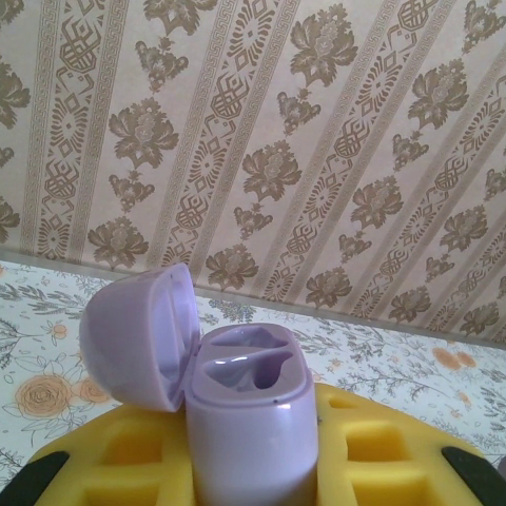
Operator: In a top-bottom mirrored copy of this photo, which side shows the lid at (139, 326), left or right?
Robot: Left.
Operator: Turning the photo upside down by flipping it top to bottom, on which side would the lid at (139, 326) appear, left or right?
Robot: Left.
